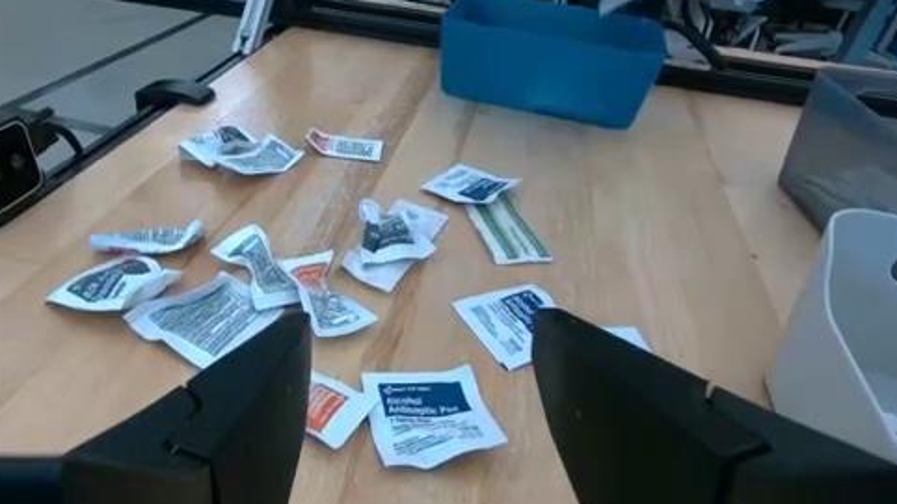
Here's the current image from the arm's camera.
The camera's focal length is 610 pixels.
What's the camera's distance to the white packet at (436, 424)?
242 mm
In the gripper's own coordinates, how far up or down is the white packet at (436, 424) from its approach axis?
104 mm down
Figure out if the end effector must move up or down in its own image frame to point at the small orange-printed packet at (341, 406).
down
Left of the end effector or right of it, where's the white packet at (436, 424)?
right
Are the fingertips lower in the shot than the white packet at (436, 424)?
no
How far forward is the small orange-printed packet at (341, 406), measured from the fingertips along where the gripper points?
109 mm
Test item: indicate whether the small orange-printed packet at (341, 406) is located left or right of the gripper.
left
